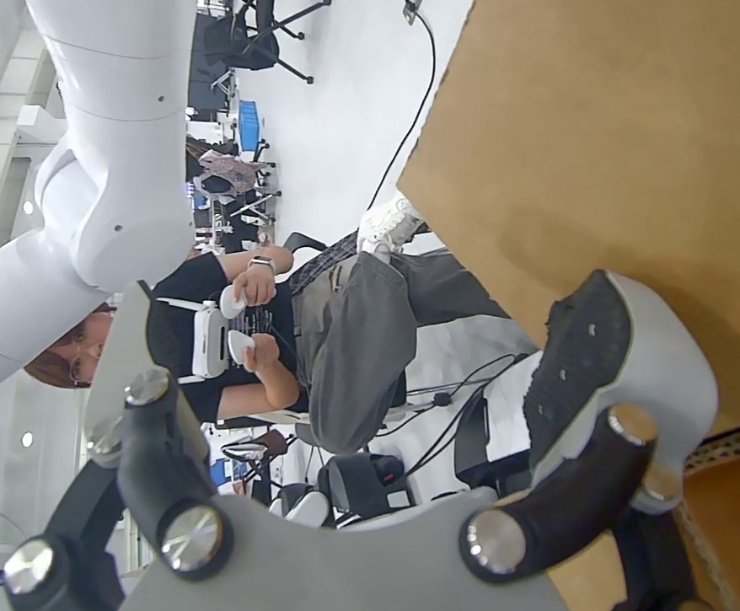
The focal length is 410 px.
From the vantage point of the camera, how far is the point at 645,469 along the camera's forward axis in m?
0.07

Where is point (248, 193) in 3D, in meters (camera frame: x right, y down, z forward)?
(-1.215, -1.086, 3.847)

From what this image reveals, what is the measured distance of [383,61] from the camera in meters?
1.76

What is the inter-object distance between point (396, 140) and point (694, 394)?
1.82 m

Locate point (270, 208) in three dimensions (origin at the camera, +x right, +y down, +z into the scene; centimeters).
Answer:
(-99.2, -93.7, 387.1)

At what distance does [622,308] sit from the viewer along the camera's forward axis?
82mm

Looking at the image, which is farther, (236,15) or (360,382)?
(236,15)

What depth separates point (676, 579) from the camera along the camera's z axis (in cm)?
7.0

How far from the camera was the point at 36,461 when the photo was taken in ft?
12.83

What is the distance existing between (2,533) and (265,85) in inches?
194.83

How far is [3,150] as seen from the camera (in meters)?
3.93

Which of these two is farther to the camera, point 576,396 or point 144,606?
point 576,396

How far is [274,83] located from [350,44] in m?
1.63

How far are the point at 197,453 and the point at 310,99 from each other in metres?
2.99

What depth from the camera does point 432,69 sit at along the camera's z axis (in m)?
1.44

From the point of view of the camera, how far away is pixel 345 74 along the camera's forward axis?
2.13m

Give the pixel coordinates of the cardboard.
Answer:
(680, 87)

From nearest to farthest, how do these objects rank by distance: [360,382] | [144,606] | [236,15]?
1. [144,606]
2. [360,382]
3. [236,15]
